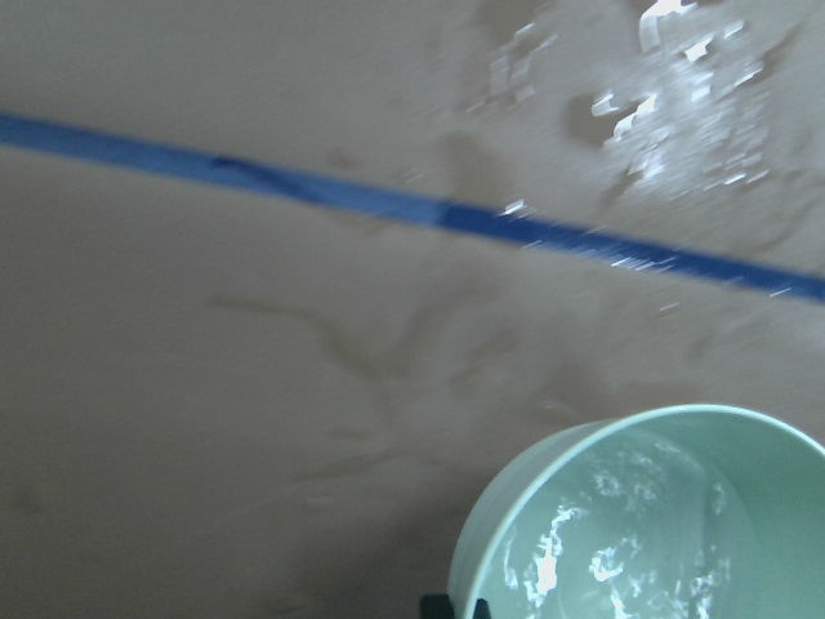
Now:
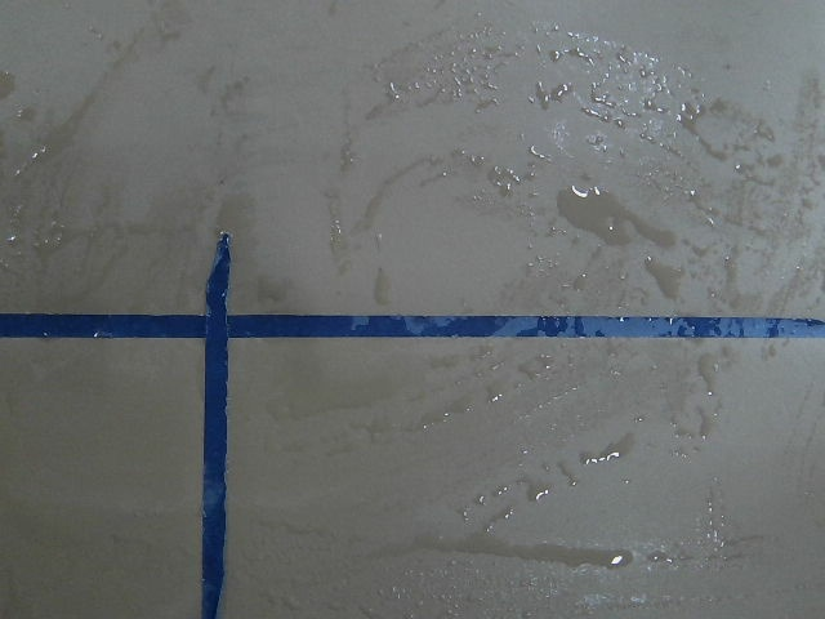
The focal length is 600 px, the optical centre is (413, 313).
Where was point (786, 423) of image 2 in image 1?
out of view
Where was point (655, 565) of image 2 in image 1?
out of view
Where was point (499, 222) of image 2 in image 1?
out of view
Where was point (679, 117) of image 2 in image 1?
out of view
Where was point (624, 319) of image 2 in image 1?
out of view
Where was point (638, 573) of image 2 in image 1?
out of view
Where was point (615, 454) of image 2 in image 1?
out of view
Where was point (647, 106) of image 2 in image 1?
out of view
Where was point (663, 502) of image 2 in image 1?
out of view
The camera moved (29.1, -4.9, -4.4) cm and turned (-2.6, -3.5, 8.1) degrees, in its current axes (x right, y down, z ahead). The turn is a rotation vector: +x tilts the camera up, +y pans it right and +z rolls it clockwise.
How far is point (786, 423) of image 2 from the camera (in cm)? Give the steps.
Match in image 1: out of view, so can't triangulate
Depth by eye ≈ 30.2 cm
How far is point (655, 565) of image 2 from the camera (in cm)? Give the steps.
Match in image 1: out of view, so can't triangulate
Depth by eye ≈ 28.9 cm
